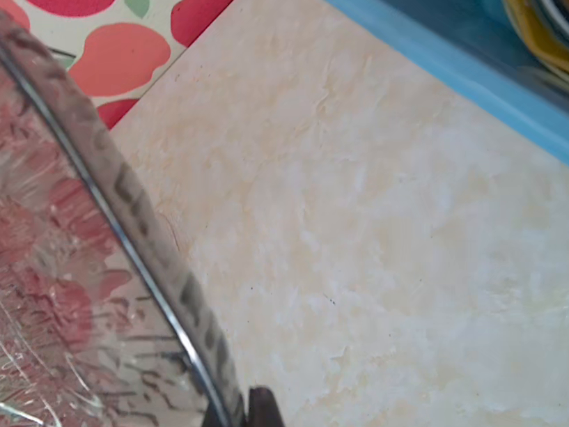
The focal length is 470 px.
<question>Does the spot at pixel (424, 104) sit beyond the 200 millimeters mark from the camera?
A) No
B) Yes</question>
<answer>B</answer>
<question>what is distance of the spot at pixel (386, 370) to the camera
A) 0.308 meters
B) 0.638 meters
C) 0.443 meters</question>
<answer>C</answer>
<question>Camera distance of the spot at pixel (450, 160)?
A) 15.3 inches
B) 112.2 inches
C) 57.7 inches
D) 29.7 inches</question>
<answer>A</answer>
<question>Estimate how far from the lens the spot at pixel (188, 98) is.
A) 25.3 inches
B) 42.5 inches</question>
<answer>A</answer>
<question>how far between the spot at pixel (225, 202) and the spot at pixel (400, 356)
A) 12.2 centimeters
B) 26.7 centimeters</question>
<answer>B</answer>
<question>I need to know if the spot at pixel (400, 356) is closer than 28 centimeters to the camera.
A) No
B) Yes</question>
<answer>A</answer>
